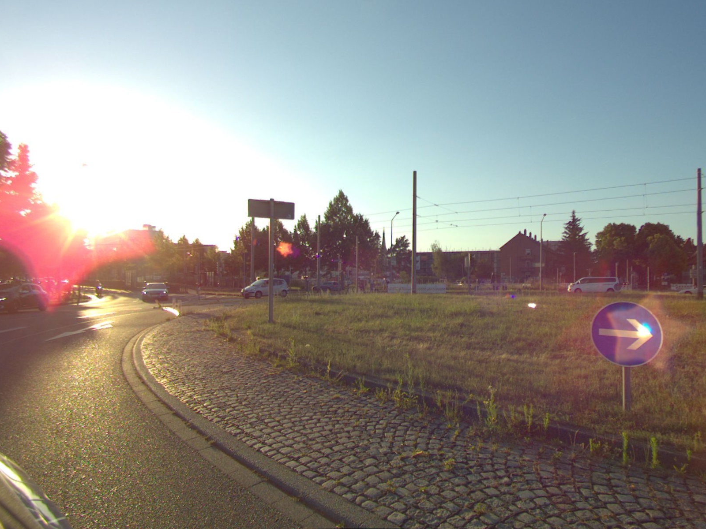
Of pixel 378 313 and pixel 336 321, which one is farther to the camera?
pixel 378 313

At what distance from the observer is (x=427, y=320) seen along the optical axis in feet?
36.3

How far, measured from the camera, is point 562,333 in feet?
26.6

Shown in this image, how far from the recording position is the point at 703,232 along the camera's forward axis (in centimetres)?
2871

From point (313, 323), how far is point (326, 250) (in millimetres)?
56588

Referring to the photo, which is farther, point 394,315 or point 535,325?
point 394,315

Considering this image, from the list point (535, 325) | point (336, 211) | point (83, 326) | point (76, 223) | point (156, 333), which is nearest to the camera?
point (535, 325)

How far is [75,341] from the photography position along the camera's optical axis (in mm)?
10592

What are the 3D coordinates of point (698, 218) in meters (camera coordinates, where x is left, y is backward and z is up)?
(-23.39, -28.87, 3.02)

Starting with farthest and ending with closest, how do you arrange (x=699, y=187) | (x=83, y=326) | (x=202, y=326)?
(x=699, y=187) → (x=83, y=326) → (x=202, y=326)

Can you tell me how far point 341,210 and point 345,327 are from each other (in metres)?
58.2

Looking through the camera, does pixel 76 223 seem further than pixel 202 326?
Yes

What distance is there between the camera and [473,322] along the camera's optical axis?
425 inches

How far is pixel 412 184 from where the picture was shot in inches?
1201

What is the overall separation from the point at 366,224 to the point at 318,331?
5910cm

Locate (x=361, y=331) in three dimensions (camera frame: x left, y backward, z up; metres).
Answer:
(-0.19, -9.38, -1.39)

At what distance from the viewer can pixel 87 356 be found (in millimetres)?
8369

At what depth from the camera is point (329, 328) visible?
10.1 m

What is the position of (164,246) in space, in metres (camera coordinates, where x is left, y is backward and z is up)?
(25.84, -61.65, 2.48)

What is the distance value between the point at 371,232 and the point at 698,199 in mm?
44732

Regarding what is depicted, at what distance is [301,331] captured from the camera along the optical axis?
9109 mm

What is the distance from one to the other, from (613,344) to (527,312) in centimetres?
593

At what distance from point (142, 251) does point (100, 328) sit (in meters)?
63.0
